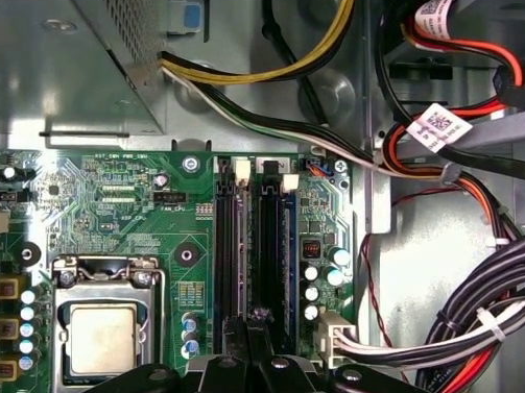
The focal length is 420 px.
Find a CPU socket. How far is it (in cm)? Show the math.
Location: (109, 328)
Edges: (52, 327), (164, 327)
Size in the image = 164 − 52 = 112 px
Real size ≈ 5.1 cm
Depth = focal length × real size / size in the image = 420 × 5.1 / 112 = 19.1 cm
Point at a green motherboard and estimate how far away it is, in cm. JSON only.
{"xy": [14, 245], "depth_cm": 19.4}
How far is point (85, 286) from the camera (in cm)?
19.0
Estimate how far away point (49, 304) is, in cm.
19.1
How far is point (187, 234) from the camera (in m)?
0.198
